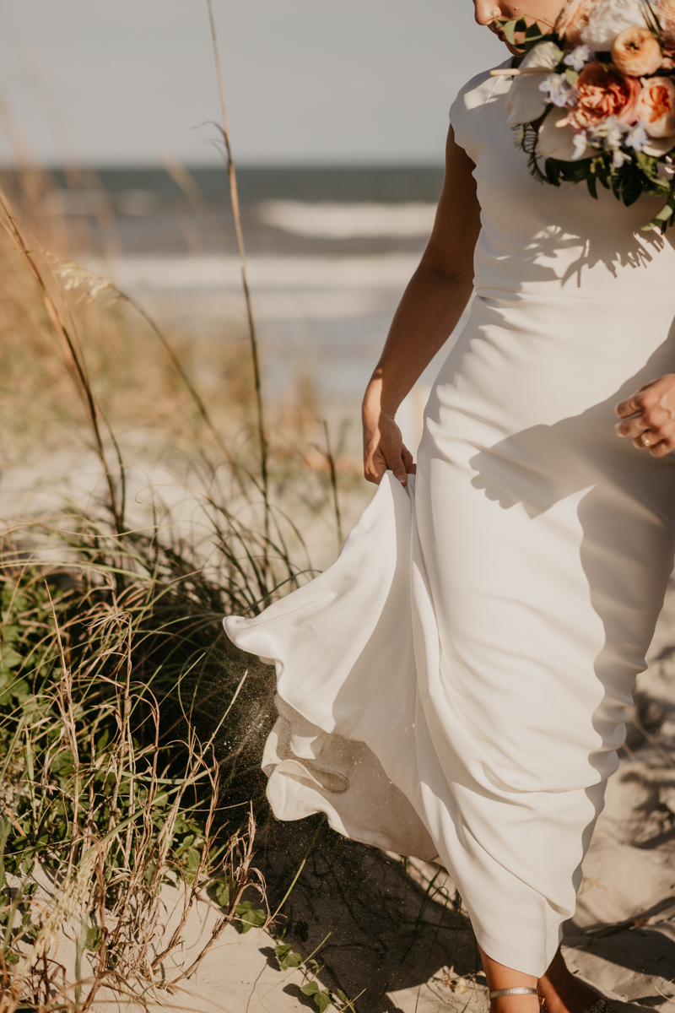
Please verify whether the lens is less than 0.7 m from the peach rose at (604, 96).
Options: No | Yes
No
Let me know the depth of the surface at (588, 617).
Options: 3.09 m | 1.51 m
1.51 m
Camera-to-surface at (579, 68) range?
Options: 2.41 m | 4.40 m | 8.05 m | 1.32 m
1.32 m
